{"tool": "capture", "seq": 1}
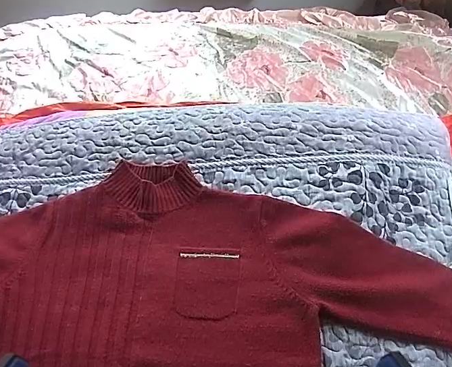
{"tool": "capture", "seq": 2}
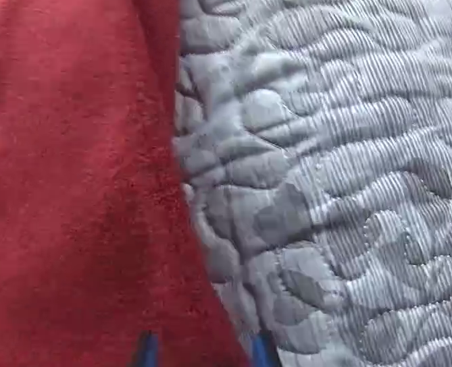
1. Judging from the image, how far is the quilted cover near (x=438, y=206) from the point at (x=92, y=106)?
roughly 176 mm
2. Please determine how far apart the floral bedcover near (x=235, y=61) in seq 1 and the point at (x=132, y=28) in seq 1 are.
~425 mm
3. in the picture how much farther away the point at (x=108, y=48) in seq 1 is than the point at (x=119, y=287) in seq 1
Depth difference is 800 mm.
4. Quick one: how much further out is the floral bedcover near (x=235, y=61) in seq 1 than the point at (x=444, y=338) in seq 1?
Around 806 mm, I think.
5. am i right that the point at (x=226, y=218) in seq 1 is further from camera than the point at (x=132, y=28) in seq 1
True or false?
False
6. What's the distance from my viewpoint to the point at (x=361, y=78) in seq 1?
Close to 1237 mm.
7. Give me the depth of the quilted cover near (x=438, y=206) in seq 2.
Depth: 171 mm.
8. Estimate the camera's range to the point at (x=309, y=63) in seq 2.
195 mm or so.
